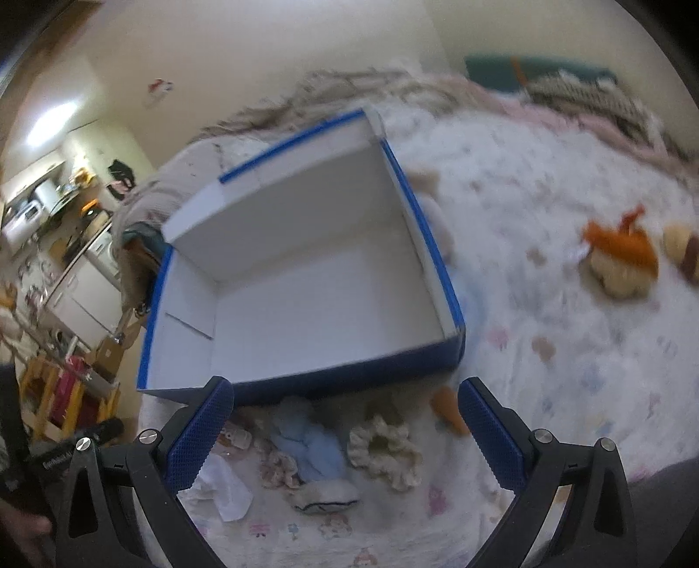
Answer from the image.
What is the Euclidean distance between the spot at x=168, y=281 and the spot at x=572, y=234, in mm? From the spot at x=168, y=281 to the spot at x=572, y=234 it is 564 mm.
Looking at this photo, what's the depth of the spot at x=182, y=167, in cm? The spot at x=182, y=167 sits 77.1 cm from the camera.
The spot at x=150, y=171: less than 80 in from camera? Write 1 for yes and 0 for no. 0
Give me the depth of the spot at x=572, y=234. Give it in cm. Along the camera's viewing axis, the spot at x=572, y=234 is 25.8 cm out.
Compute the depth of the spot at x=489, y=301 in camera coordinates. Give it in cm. The range from the camera to the spot at x=489, y=301 is 26.2 cm.
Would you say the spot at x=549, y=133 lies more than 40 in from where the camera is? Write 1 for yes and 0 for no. 0
